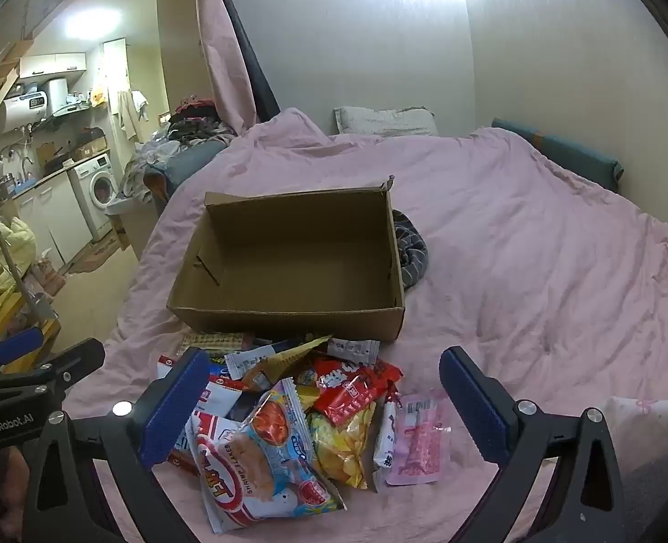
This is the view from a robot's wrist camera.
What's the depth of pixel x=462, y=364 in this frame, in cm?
around 9.5 cm
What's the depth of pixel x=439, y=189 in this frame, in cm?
around 70.6 cm
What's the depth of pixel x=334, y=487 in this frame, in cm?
around 18.8 cm
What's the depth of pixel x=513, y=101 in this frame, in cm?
around 112.5 cm
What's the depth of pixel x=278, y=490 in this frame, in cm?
around 17.4 cm
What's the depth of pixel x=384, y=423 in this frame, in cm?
around 21.9 cm
